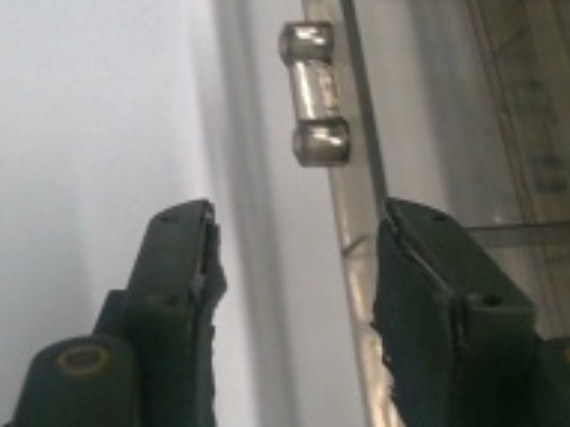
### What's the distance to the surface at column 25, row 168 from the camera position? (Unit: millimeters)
I'd estimate 172 mm.

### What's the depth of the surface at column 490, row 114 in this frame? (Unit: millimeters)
Depth: 221 mm.

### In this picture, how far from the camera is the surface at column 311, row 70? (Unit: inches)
The depth is 5.9 in.

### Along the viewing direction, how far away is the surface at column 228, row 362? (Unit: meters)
I'd estimate 0.174 m.

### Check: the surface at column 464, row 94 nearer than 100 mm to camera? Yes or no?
no

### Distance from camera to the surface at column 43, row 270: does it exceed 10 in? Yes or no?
no

